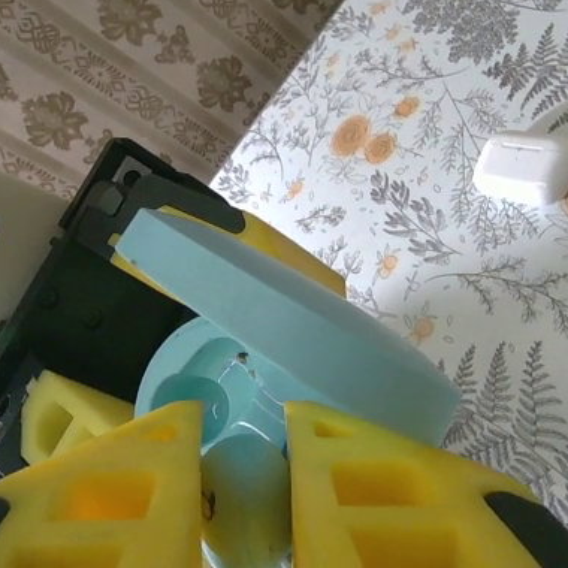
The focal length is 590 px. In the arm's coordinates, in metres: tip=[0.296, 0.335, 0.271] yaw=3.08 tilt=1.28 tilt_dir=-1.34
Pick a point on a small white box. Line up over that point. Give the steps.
Small white box: pixel (528, 168)
Where the gripper would land: (244, 431)
Offset right in the image ≈ 0.018 m
Offset up in the image ≈ 0.207 m
Image right, in the arm's axes = (cos(yaw), sin(yaw)) = (cos(3.08), sin(3.08)) = (-0.998, 0.062)
Image up, in the arm's axes = (-sin(yaw), cos(yaw)) = (-0.062, -0.998)
Move = offset right × image right + offset up × image up = 0.018 × (-0.998, 0.062) + 0.207 × (-0.062, -0.998) = (-0.031, -0.205) m
Goal = tip + move = (0.296, 0.335) + (-0.031, -0.205) = (0.265, 0.130) m
Length of the move = √((-0.031)² + (-0.205)²) = 0.207 m
Already lined up (within 0.02 m)? 0.207 ≥ 0.02, so no
